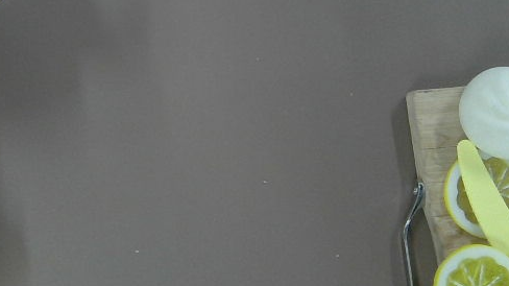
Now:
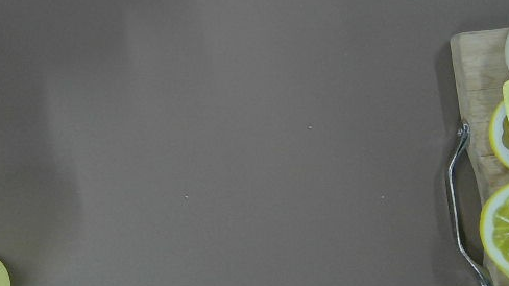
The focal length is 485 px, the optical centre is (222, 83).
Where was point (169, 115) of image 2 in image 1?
[121, 166]
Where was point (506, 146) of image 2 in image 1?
[461, 207]
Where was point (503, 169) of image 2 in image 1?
[458, 231]
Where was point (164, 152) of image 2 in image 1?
[114, 205]
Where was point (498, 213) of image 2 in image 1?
[451, 277]
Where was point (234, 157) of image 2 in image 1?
[186, 211]
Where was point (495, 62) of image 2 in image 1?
[450, 120]
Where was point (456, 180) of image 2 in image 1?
[412, 241]
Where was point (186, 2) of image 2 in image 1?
[142, 52]
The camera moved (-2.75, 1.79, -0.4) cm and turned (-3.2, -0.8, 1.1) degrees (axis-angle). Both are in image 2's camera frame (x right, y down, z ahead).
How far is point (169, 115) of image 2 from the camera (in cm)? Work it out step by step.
Same point in image 1: (121, 166)
Lens distortion: small
Corrected for the turn = (121, 166) rotated by (3.2, 0.8, -1.1) degrees = (130, 140)
Disparity in x = 130 - 169 = -39 px
Pixels from centre = 130 - 222 = -92 px
Depth = (focal length * move right - pixels from centre * move ahead) / disparity = (485 * (-2.75) - (-92) * (-0.4)) / (-39) = (-1333.75 - 36.8) / (-39) = -1370.55 / (-39) = 35.1 cm
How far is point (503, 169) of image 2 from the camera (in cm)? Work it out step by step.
Same point in image 1: (458, 231)
Lens distortion: small
Corrected for the turn = (458, 231) rotated by (3.2, 0.8, -1.1) degrees = (465, 198)
Disparity in x = 465 - 503 = -38 px
Pixels from centre = 465 - 222 = 243 px
Depth = (focal length * move right - pixels from centre * move ahead) / disparity = (485 * (-2.75) - 243 * (-0.4)) / (-38) = (-1333.75 - (-97.2)) / (-38) = -1236.55 / (-38) = 32.5 cm
